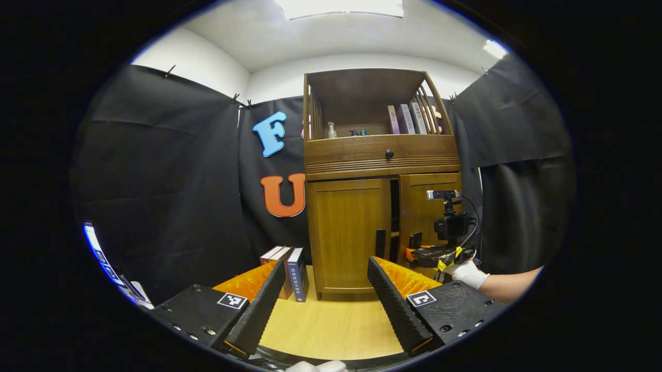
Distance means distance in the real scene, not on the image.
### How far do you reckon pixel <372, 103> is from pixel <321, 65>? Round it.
Roughly 120 cm.

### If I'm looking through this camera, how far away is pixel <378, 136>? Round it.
Roughly 49 cm.

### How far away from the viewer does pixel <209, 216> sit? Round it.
Roughly 72 cm.

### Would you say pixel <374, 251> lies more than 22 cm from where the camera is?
Yes.

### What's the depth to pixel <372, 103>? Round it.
Roughly 79 cm.

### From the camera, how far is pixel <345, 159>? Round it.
Roughly 51 cm.

